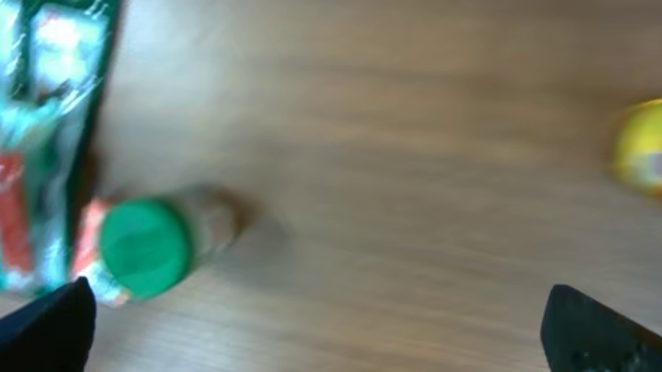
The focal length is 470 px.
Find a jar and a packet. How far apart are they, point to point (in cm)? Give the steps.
Jar: pixel (151, 238), depth ≈ 29.8 cm
Packet: pixel (44, 15), depth ≈ 39.3 cm
Offset in the image plane ≈ 20.9 cm
Depth offset = 39.3 - 29.8 = 9.5 cm
Total distance = √(offset in the image plane² + depth offset²) = √(20.9² + 9.5²) = 23.0 cm
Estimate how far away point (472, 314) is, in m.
0.34
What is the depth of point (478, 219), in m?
0.34
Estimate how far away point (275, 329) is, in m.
0.38
